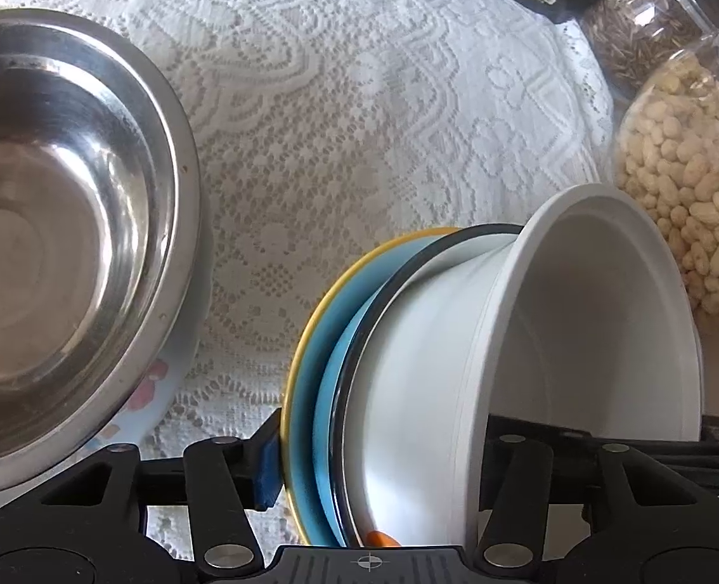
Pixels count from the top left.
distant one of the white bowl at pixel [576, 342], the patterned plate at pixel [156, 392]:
white bowl
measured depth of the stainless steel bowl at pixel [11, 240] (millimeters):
157
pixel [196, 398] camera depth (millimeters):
181
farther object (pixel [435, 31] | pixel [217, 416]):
pixel [435, 31]
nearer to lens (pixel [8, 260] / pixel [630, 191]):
pixel [8, 260]
